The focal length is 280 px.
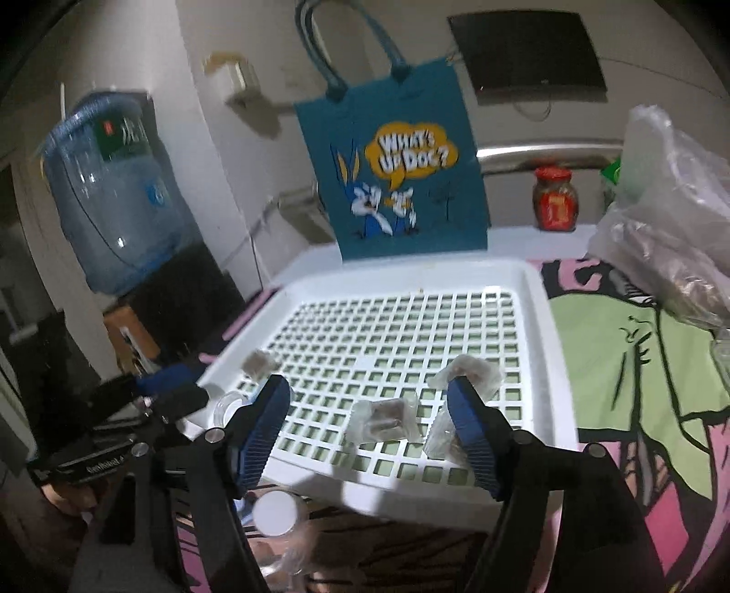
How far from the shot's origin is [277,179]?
57.9 cm

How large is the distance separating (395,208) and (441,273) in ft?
0.58

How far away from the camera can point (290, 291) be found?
373mm

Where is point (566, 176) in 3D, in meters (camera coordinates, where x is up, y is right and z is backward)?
(0.199, 0.307, -0.316)

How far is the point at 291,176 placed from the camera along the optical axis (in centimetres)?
62.0

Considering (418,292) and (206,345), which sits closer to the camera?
(418,292)

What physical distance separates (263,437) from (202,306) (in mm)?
508

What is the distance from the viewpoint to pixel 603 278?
236 mm

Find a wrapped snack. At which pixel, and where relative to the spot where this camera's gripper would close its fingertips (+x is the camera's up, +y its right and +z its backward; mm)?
(383, 418), offset (-34, 9, -38)

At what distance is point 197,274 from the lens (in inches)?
19.19

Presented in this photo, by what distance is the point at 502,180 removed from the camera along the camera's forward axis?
432 millimetres

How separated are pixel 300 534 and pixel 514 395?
0.569 feet

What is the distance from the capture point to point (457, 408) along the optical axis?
10.3 cm

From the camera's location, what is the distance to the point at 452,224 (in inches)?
15.67

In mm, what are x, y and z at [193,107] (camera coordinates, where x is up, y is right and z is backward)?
(392, -342, -367)

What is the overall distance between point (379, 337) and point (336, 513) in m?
0.17

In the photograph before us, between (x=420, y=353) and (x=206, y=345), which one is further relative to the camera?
(x=206, y=345)
